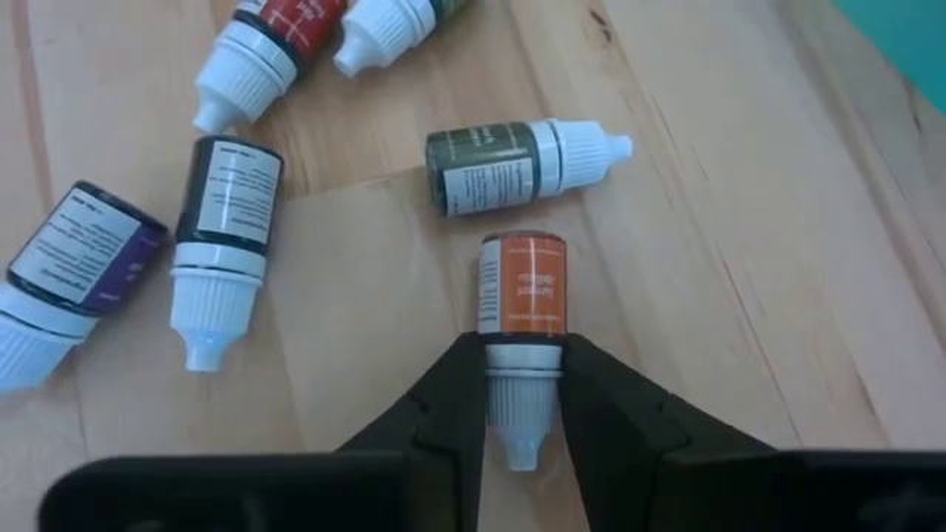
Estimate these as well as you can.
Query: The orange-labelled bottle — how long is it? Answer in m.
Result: Roughly 0.049 metres at its longest.
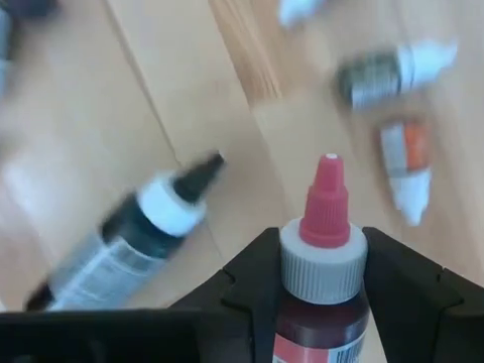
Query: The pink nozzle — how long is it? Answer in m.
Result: Roughly 0.025 metres at its longest.
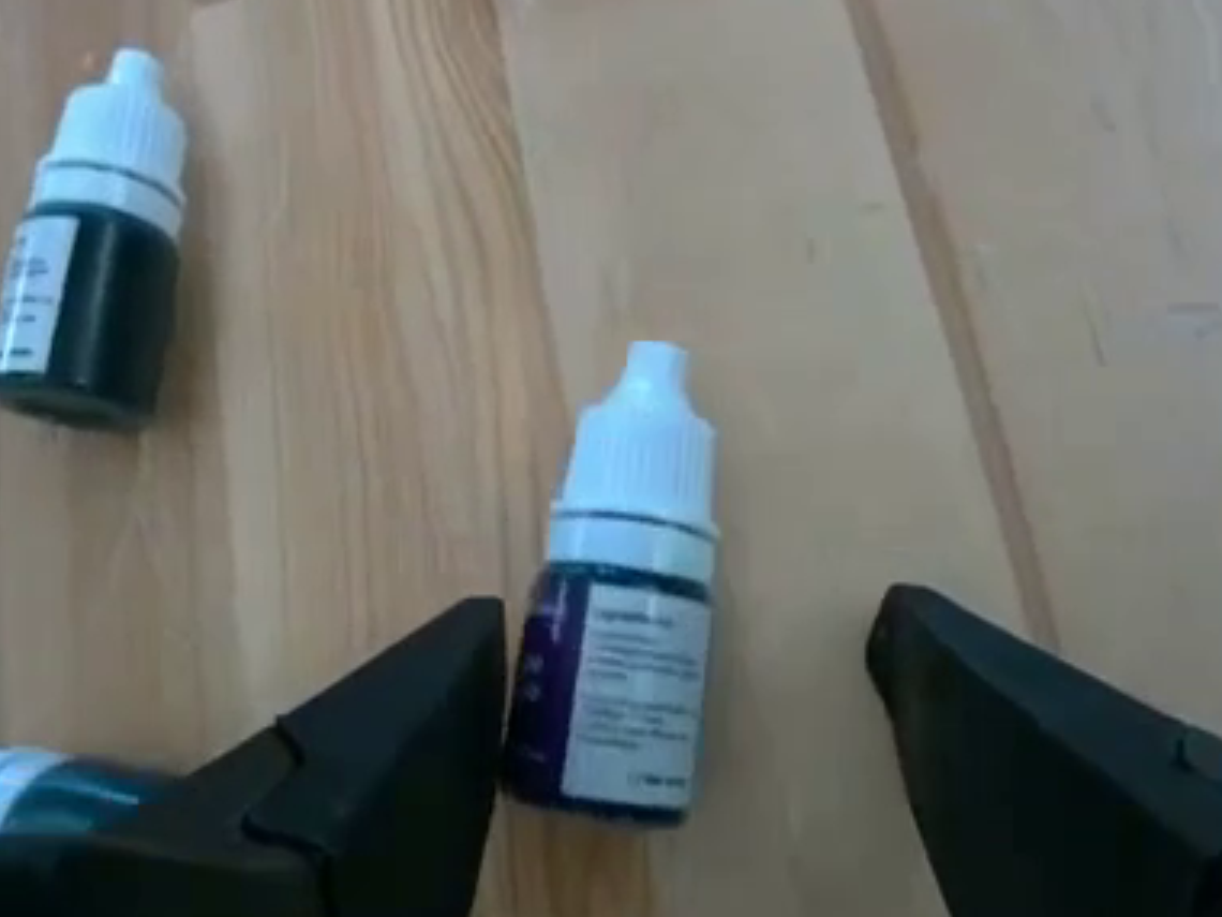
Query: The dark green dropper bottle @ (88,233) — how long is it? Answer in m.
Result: Roughly 0.045 metres at its longest.
